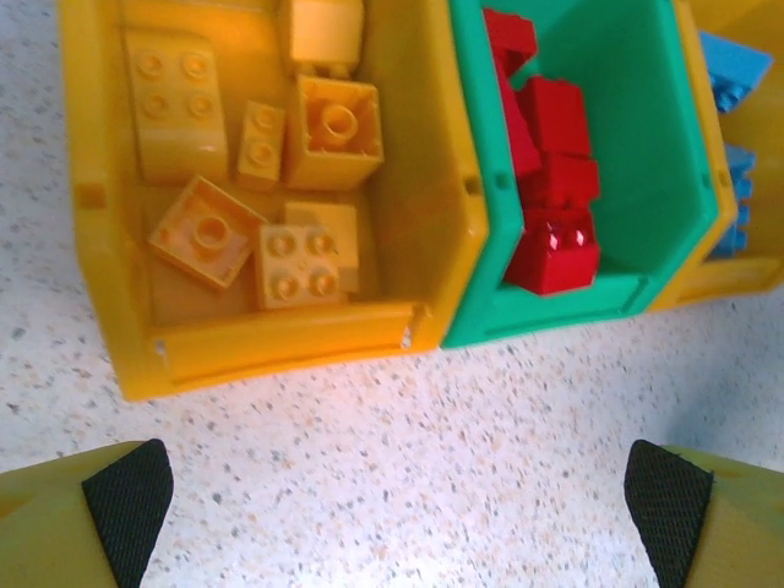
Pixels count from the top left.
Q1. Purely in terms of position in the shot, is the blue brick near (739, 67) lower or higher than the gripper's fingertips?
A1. higher

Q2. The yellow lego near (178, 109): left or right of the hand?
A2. left

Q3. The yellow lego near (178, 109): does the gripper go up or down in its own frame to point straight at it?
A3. up

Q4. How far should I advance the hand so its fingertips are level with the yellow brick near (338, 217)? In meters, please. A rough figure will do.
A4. 0.13 metres

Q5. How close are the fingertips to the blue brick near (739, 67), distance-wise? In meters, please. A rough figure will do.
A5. 0.30 metres

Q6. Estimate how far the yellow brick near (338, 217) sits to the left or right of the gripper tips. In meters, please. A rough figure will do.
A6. left 0.03 metres

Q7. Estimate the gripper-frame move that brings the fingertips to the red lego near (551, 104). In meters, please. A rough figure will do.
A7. right 0.08 metres, up 0.05 metres, forward 0.19 metres

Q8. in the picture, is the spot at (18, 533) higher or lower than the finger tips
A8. lower

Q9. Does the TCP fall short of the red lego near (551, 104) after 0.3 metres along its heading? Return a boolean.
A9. false

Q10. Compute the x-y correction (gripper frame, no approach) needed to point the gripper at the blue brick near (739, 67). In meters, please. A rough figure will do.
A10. right 0.19 metres, up 0.07 metres

